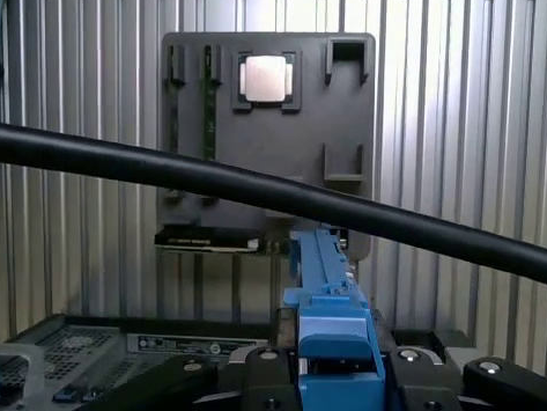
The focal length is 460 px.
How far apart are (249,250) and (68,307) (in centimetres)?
22.8

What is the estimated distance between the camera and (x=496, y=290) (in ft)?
1.460

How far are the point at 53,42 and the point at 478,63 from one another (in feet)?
1.379

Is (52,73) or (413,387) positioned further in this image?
(52,73)

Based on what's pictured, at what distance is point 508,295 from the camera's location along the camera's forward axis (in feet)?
1.453

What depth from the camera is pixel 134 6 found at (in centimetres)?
45.2

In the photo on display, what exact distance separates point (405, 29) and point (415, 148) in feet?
0.379

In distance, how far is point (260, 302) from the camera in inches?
18.30

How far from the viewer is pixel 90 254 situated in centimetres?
47.5

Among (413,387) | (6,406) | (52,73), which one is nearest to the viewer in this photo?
(413,387)

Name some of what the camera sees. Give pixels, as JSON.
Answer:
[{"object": "black cable", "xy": [271, 192]}]

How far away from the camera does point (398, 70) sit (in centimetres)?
43.5

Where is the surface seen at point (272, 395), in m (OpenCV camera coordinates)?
(0.000, 0.038, 0.090)

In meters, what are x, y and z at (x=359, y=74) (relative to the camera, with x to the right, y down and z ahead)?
(0.083, -0.126, 0.434)

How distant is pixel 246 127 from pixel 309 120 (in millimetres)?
61

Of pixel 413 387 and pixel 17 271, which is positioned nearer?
pixel 413 387

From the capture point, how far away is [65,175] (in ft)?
1.549

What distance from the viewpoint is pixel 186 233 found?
1.280ft
